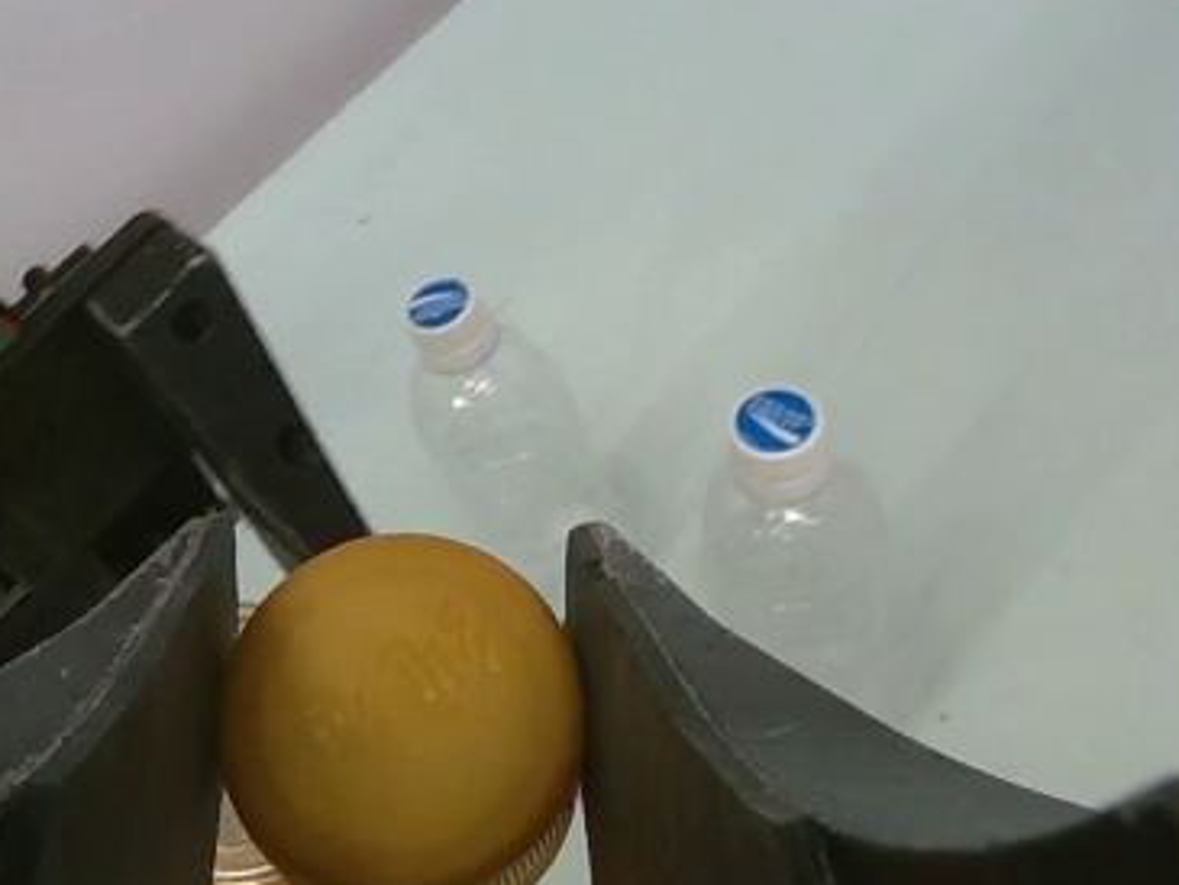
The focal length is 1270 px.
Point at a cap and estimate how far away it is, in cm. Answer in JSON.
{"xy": [450, 327], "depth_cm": 46.4}
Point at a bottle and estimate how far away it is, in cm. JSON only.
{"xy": [495, 415], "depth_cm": 49.6}
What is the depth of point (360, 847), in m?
0.120
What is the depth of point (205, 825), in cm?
12.4
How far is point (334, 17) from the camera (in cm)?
95.8
